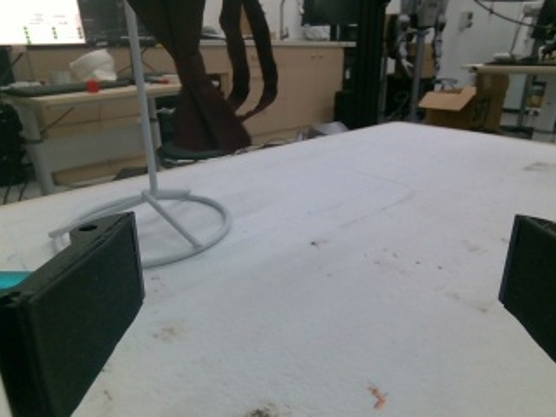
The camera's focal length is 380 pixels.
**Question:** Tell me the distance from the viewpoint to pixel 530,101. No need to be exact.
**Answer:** 3.7 m

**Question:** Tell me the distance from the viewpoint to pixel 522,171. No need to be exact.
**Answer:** 0.5 m

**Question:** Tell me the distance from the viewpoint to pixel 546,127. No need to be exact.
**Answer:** 1.9 m

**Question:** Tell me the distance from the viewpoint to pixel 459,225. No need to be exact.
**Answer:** 0.3 m

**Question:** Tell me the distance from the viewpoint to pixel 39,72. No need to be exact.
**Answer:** 2.2 m

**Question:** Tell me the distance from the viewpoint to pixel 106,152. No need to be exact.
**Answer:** 1.8 m

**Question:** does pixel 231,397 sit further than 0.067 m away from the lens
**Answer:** Yep

